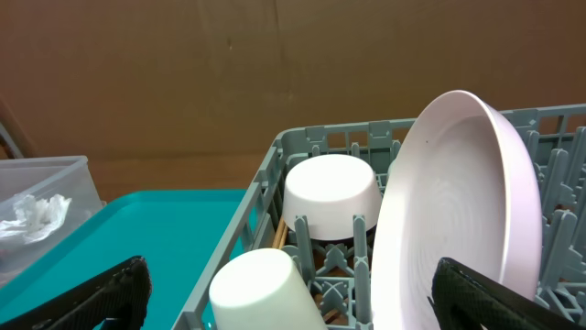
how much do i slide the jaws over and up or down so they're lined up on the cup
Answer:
left: 1.4 centimeters; down: 6.3 centimeters
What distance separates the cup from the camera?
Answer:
16.7 centimeters
